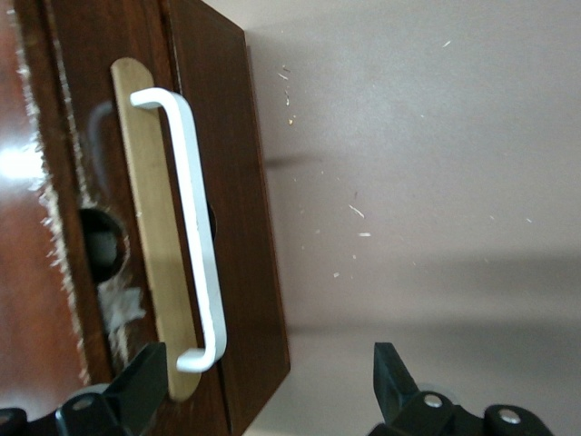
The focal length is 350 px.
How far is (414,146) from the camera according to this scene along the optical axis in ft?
0.952

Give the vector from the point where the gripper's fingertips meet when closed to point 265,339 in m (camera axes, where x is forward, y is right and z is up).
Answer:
(0.154, -0.015, -0.044)

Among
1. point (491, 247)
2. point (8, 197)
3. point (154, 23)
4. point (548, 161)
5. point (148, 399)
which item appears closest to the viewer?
point (148, 399)

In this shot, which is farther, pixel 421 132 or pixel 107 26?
pixel 421 132

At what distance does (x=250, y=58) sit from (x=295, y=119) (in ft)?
0.246

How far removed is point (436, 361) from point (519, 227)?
0.134m

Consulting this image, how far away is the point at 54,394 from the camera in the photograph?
0.583 ft

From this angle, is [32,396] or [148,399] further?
[32,396]

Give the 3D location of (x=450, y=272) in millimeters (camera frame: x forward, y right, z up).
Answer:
(294, 132, -43)

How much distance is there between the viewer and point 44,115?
0.509 ft

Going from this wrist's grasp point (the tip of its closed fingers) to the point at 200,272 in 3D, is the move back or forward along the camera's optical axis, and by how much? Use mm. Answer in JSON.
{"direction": "forward", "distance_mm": 28}

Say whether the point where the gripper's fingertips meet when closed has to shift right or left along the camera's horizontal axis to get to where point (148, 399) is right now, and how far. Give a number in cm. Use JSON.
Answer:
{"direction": "left", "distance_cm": 4.5}

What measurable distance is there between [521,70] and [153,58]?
0.833 feet

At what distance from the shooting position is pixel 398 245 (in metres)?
0.307

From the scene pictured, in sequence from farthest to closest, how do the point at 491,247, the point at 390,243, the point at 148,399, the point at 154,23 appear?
the point at 390,243, the point at 491,247, the point at 154,23, the point at 148,399

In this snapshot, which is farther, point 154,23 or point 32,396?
point 154,23

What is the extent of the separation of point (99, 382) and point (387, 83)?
0.286 m

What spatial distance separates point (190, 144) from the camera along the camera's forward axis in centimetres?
18.8

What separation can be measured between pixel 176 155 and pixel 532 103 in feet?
0.824

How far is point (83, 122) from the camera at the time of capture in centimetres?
16.6

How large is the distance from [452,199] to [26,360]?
0.302 meters

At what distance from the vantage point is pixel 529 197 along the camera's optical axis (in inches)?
10.37

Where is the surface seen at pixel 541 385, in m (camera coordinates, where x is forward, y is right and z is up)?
(0.279, 0.198, -0.131)

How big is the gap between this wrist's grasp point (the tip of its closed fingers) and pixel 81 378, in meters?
0.092

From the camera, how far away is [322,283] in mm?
340

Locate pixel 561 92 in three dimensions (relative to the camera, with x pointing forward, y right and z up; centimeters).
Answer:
(24.7, 19.0, 9.2)

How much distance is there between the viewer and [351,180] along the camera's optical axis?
1.031ft
